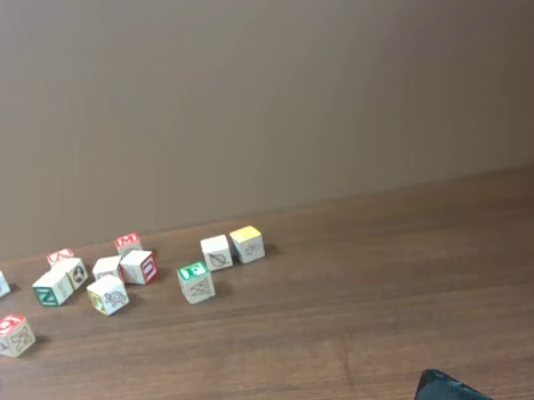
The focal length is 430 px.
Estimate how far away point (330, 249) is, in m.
0.498
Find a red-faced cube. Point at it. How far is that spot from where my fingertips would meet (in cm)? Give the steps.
Where the fingertips would meet: at (205, 389), depth ≈ 9.5 cm
Red-faced cube: at (137, 263), depth ≈ 50.5 cm
Forward = object depth - fingertip depth = 50.5 - 9.5 = 41.0 cm
Right of the fingertips ≈ -8.0 cm
Down from the fingertips ≈ 0.3 cm
Distance = √(forward² + right² + down²) = √(41.0² + (-8.0)² + 0.3²) = 41.8 cm
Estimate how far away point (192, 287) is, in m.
0.452
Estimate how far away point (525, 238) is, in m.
0.435
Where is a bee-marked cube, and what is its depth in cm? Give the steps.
Pixel: (11, 332)
Edges: (2, 319), (22, 352)
Size in pixels = √((22 - 2)² + (352 - 319)²) = 39 px
Physical size ≈ 4.0 cm
Distance from the camera = focal length · physical size / size in pixels = 430 · 4.0 / 39 = 44.1 cm
